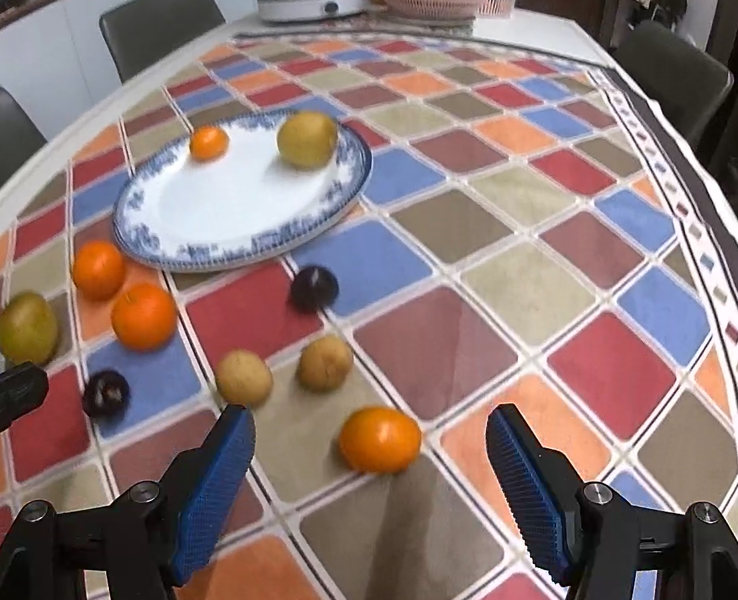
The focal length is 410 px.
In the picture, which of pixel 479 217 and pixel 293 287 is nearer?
pixel 293 287

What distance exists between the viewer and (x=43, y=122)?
77.5 cm

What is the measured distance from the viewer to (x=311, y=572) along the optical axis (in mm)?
146

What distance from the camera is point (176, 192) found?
0.31 meters

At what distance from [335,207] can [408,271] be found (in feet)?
0.22

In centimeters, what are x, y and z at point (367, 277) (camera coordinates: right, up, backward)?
(-0.1, 1.3, -25.0)

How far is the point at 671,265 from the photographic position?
255 mm

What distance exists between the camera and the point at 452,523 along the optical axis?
0.522 feet

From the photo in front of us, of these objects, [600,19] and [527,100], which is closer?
[527,100]

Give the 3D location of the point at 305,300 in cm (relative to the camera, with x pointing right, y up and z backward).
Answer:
(-3.4, 0.0, -22.4)

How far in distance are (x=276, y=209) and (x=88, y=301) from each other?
0.508ft

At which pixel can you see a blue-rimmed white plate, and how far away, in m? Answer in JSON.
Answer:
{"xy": [204, 213], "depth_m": 0.292}

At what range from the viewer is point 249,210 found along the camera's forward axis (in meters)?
0.29

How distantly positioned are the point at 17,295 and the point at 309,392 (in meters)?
0.20

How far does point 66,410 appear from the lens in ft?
0.63

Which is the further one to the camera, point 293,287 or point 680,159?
point 680,159

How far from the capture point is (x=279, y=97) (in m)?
0.43

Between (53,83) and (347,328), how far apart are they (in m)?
1.17
